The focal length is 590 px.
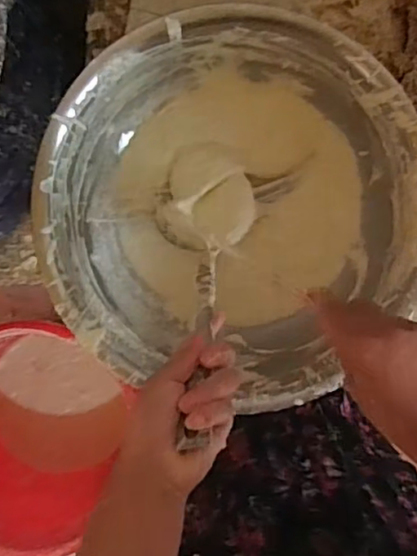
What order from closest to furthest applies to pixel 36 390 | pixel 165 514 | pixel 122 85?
1. pixel 165 514
2. pixel 122 85
3. pixel 36 390

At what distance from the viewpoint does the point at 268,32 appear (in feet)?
1.915

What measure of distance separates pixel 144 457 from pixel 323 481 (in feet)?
1.305

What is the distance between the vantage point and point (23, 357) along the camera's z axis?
1.173m

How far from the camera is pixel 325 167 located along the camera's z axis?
689 mm

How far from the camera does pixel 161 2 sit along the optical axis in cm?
66.8

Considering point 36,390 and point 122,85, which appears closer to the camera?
point 122,85

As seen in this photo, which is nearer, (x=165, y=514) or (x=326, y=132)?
(x=165, y=514)

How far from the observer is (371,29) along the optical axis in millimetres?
683

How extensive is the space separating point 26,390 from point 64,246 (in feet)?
2.243

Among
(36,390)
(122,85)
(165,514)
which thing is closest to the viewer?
(165,514)

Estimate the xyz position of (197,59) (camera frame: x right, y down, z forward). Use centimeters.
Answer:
(-1.2, -23.7, 62.3)

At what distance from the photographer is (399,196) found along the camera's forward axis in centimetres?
62.3

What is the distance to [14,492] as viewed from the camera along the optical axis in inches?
47.35

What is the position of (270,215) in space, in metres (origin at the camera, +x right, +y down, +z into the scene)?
(0.072, -0.074, 0.689)

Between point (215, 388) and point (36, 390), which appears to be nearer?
point (215, 388)

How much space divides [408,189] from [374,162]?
68 millimetres

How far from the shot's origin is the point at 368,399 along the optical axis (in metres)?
0.448

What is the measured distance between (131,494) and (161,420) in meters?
0.054

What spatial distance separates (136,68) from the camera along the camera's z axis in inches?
23.36

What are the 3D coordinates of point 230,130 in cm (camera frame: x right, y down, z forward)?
(2.6, -17.5, 68.8)

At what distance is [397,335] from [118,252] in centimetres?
35.1

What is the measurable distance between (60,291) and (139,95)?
23.5 centimetres
